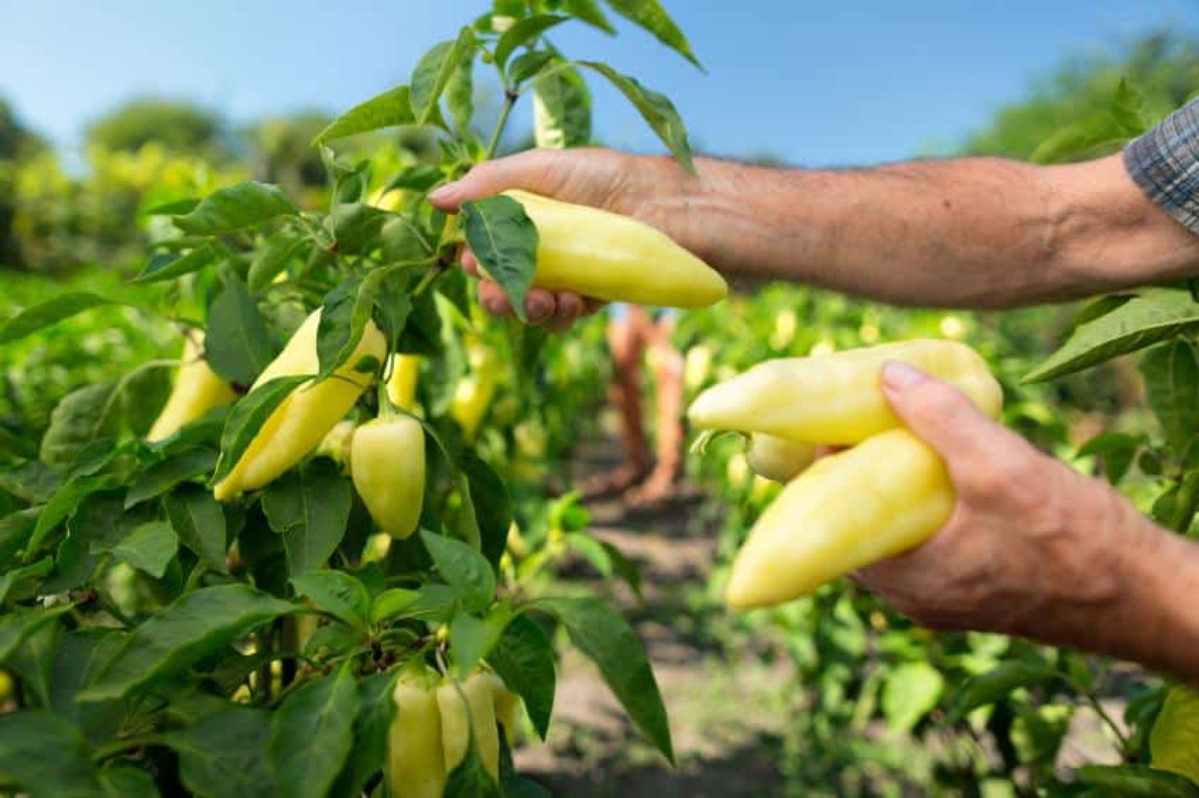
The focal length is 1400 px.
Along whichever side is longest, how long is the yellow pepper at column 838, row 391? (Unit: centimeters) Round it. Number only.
14
